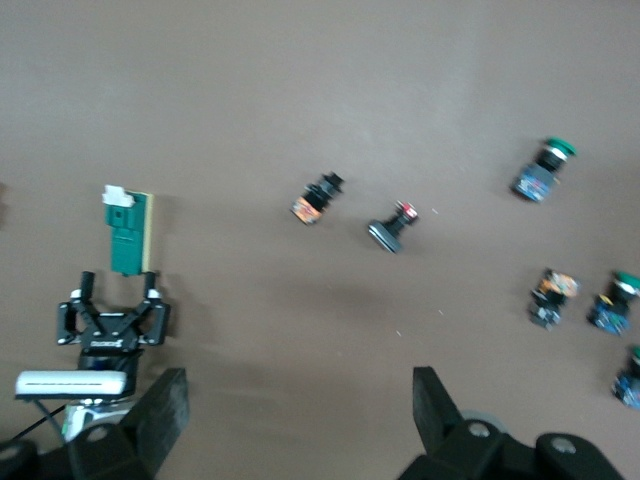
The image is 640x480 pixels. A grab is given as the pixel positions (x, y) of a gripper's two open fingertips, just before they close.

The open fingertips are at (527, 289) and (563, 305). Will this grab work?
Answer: Yes

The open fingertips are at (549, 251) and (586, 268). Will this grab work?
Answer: No

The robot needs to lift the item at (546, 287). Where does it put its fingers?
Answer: [[523, 289], [568, 304]]

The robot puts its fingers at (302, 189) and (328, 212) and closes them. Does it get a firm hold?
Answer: Yes

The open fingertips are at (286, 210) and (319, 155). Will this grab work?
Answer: No

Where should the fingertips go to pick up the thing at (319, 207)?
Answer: [[303, 182], [334, 209]]

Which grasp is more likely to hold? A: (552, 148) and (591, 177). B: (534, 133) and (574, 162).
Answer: B

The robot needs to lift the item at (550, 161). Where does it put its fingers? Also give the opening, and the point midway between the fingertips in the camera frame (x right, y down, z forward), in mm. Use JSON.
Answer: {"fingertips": [[521, 159], [556, 181]], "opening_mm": 54, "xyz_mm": [282, -93, 500]}

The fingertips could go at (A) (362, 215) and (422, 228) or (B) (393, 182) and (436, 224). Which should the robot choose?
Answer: A

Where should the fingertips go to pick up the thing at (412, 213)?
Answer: [[375, 210], [403, 252]]

